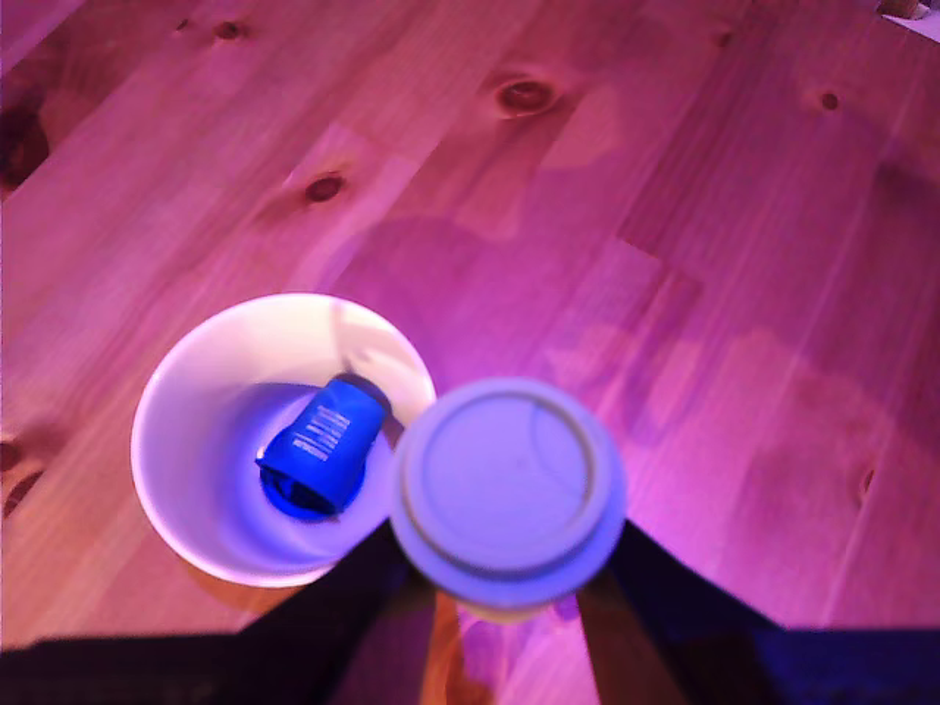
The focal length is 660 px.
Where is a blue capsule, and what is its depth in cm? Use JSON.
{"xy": [323, 444], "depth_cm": 21.2}
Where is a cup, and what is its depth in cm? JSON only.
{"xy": [191, 382], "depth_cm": 19.4}
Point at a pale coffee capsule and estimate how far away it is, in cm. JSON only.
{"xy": [507, 492], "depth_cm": 8.7}
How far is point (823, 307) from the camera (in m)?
0.295
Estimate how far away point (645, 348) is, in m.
0.282
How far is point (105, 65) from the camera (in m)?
0.307
